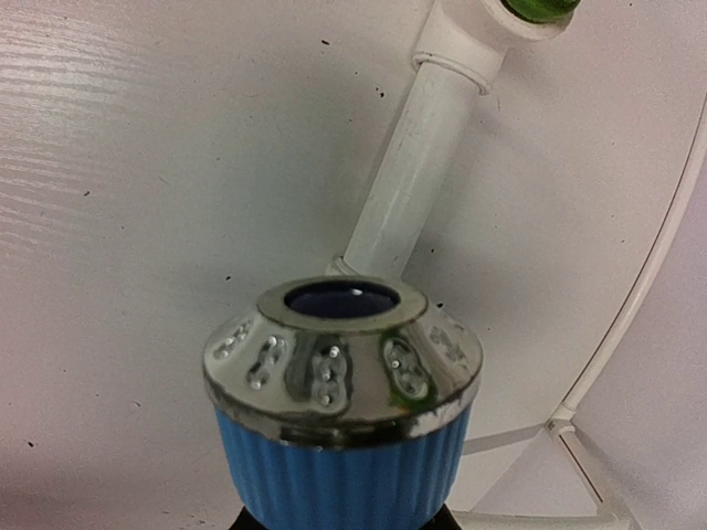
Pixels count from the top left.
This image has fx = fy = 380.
Of pixel 90,425 and pixel 508,398, which sits deeper in the scene? -> pixel 508,398
Hey, which is nearer the camera, pixel 572,271 or pixel 124,117? -> pixel 124,117
Pixel 232,315 is less than 0.07 meters from camera, true? Reply YES or NO. -> NO
Depth order question: does pixel 540,228 come after pixel 223,172 going away from the camera? Reply YES or NO. -> YES
